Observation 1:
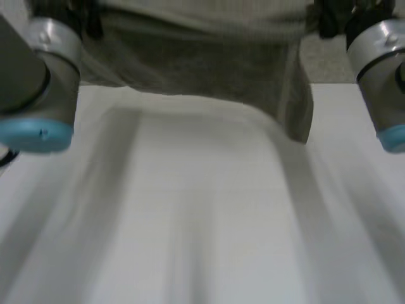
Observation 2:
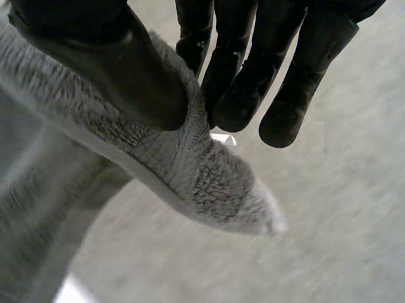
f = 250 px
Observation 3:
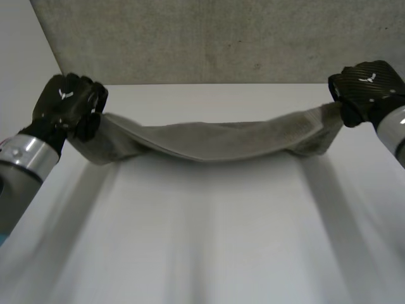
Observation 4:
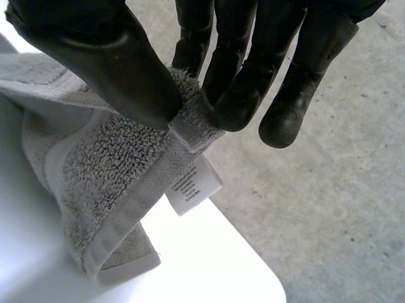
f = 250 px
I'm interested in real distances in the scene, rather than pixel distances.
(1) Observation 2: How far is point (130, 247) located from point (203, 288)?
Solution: Close to 187 mm.
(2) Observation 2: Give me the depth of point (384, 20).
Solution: I'd estimate 623 mm.
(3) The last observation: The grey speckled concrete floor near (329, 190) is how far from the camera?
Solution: 595 mm or so.
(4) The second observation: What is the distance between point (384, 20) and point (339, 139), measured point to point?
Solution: Approximately 337 mm.
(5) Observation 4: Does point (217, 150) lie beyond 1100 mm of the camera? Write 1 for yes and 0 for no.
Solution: 0
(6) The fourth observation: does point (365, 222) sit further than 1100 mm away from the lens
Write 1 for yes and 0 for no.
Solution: 0
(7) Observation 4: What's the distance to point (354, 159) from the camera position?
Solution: About 571 mm.
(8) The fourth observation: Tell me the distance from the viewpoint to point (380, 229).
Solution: That's 571 mm.
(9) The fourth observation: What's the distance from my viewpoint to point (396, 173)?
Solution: 549 mm from the camera.
